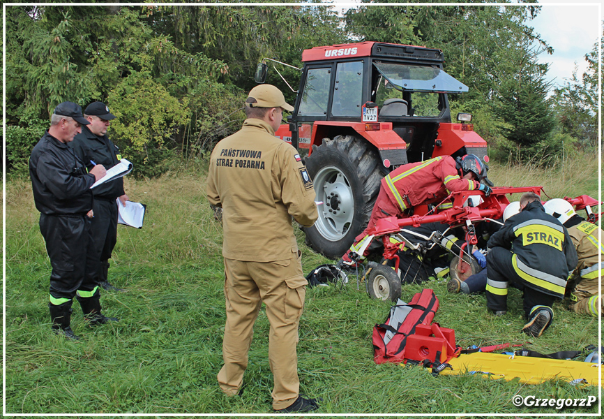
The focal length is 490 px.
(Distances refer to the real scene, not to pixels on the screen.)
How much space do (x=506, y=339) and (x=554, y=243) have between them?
2.79ft

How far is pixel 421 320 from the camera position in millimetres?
3666

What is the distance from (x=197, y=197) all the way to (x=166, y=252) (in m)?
2.41

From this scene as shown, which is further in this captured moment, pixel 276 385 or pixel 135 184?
pixel 135 184

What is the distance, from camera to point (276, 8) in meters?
10.6

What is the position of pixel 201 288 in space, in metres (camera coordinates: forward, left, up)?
(4.63, 0.95, -0.74)

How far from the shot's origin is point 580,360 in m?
3.24

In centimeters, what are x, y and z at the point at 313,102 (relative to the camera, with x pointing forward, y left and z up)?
(628, -15, 137)

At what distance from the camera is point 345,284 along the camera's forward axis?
468cm

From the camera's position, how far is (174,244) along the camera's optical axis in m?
5.67

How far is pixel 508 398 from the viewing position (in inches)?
109

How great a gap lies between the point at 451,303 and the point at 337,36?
10304 millimetres

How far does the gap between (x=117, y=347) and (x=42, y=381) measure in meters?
0.55

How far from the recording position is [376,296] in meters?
4.47

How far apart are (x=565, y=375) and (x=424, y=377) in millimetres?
815

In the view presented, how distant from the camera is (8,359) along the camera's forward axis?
3.28 m

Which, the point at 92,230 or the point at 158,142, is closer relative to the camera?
the point at 92,230

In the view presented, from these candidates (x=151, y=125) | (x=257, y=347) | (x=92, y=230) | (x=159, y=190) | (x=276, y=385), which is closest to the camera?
(x=276, y=385)

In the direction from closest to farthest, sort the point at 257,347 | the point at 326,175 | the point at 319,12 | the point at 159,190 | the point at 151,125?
the point at 257,347 → the point at 326,175 → the point at 159,190 → the point at 151,125 → the point at 319,12

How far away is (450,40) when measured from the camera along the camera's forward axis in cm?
1457

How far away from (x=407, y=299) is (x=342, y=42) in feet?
32.8

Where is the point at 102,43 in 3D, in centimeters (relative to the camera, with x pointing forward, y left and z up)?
(937, 381, 317)
